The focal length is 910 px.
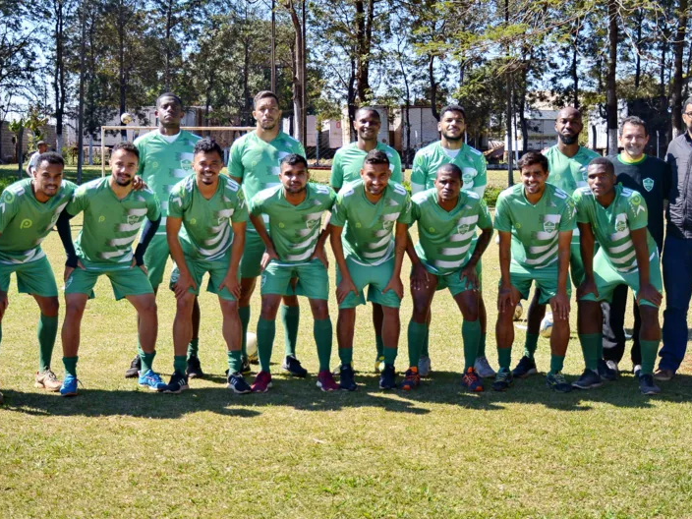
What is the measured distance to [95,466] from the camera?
204 inches

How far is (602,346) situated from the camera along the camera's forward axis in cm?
767

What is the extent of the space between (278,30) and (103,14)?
51.2 feet

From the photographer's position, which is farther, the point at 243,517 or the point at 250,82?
the point at 250,82

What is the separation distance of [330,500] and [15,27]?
53.6m

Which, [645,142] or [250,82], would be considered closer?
[645,142]

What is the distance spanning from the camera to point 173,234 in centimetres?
700

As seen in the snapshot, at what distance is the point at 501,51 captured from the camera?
56.1 ft

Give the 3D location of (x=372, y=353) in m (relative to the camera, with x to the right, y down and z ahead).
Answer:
(0.24, 0.87, 8.47)

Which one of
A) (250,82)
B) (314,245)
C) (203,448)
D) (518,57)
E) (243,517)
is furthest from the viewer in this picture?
(250,82)

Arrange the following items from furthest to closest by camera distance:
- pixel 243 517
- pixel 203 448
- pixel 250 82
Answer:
1. pixel 250 82
2. pixel 203 448
3. pixel 243 517

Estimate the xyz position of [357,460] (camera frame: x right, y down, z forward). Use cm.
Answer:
(6, 117, 532)

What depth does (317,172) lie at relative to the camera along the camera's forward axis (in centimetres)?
3950

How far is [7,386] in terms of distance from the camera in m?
7.00

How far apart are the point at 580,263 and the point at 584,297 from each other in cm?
43

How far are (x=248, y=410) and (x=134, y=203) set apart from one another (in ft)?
6.13

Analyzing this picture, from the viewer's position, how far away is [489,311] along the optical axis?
425 inches

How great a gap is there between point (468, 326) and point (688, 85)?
2154 inches

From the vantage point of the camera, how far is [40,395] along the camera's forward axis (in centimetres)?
675

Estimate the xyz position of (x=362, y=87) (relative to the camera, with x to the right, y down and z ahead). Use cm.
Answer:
(57, -605, 3183)

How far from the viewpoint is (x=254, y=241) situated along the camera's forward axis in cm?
765

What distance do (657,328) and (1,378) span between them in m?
5.22

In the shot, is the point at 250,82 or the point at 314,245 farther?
the point at 250,82
